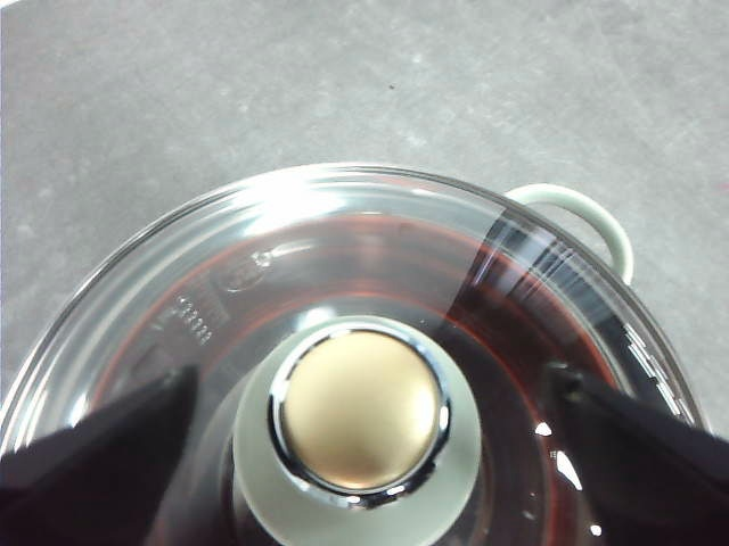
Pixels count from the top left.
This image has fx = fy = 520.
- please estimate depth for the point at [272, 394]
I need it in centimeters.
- 13.6 centimeters
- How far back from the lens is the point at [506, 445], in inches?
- 9.9 inches
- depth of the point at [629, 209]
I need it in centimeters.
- 39.2 centimeters
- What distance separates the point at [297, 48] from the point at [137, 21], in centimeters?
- 14.8 centimeters
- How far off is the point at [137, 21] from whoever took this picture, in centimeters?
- 46.4 centimeters
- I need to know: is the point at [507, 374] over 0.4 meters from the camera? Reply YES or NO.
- NO
